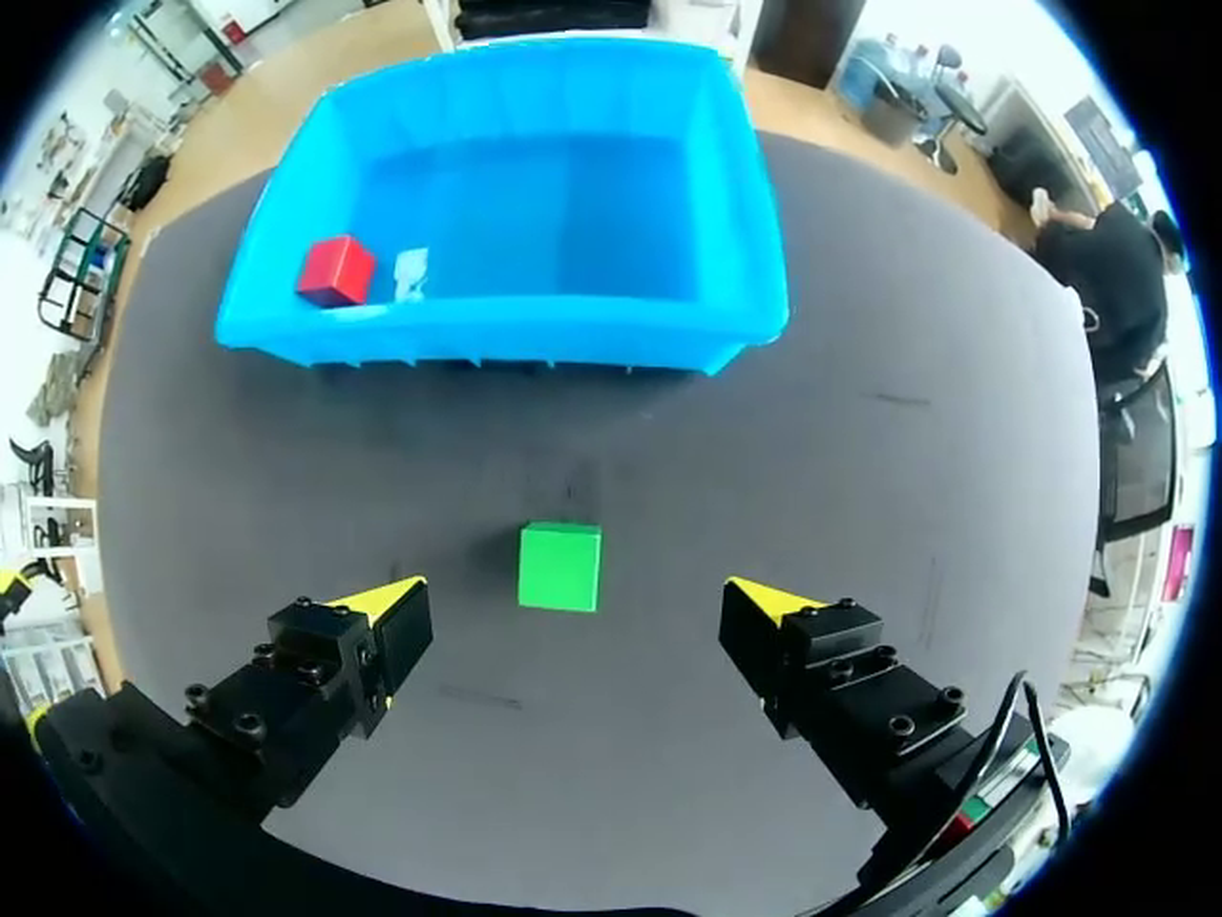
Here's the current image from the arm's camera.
| width of the green cube at (558, 566) | 1.2 inches |
| Distance (the green cube at (558, 566), the red cube at (335, 268)) | 6.8 inches |
